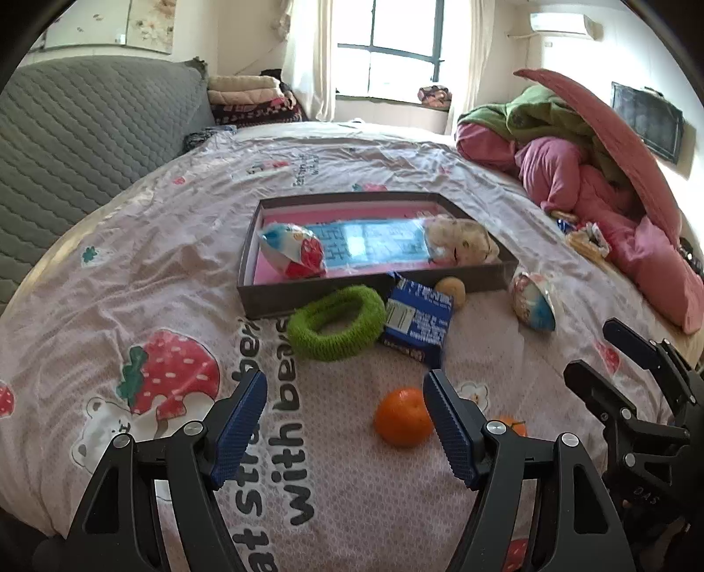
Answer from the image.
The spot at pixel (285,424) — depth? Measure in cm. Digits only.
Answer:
16.5
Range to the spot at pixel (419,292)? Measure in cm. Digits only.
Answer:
21.4
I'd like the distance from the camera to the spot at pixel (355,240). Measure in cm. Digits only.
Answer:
34.3
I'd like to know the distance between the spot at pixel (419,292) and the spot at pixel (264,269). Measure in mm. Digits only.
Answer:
168
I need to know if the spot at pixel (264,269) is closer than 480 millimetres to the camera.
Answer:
yes
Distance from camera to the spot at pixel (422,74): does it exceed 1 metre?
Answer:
yes
